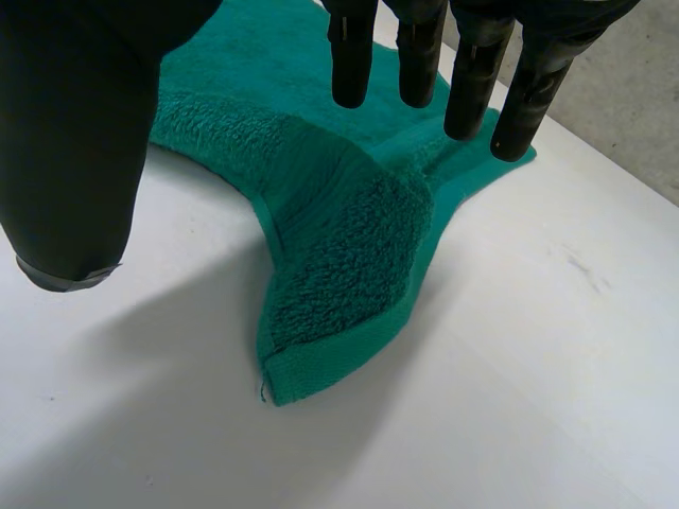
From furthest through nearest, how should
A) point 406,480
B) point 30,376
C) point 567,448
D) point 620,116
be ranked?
1. point 620,116
2. point 567,448
3. point 406,480
4. point 30,376

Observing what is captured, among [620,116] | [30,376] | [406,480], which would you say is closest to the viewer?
[30,376]

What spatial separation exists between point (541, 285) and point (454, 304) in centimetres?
8.4

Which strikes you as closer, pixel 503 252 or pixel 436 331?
pixel 436 331

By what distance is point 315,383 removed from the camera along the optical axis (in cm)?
15.0

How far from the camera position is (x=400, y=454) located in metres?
0.150

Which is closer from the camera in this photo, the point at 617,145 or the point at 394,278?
the point at 394,278

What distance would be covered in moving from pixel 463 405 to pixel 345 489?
0.220 feet

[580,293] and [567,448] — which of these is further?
[580,293]

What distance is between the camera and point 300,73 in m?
0.321

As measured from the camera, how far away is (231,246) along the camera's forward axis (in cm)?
18.3

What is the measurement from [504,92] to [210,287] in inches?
22.46

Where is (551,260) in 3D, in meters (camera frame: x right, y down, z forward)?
(0.152, 0.007, 0.294)

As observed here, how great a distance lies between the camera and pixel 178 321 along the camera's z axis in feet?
0.492

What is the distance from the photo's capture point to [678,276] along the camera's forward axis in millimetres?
377

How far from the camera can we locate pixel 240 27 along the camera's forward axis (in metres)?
0.333

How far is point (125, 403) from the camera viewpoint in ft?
0.412

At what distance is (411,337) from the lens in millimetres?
190

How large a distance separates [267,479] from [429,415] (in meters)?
0.070

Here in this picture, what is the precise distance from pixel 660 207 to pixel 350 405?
566mm

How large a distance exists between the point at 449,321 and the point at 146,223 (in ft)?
0.482

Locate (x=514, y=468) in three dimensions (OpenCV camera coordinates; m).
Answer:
(0.071, 0.087, 0.165)

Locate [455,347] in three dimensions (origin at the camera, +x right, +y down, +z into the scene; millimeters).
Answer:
(57, 46, 198)
